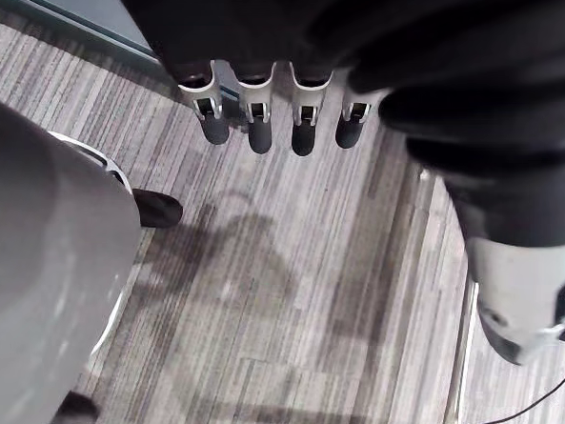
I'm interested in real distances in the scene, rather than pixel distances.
Next, the distance between the point at (331, 355) and the point at (401, 163). A rough figure will do. Tell me briefly. 488 millimeters
Quick one: the point at (36, 167) nearer the lens than the point at (401, 163)? Yes
What distance is there between the point at (188, 336) and the point at (157, 130)? A rough figure will do. Tell me briefly. Around 393 millimeters, point to point.
Could you estimate how far the point at (157, 130) is from the camera? A rough figure will do. Tell me briefly. Roughly 558 millimeters.
Can you tell how far the point at (507, 180) is from the camera? A rough figure will do. Tell me briefly. 66 millimeters or so.
dist the point at (36, 167) to the point at (507, 180)? A rough figure will do. Answer in a sentence. They're about 166 millimeters apart.
Depth estimate for the point at (188, 336), please. A rough figure will do. Tell me briefly. Depth: 548 millimeters.
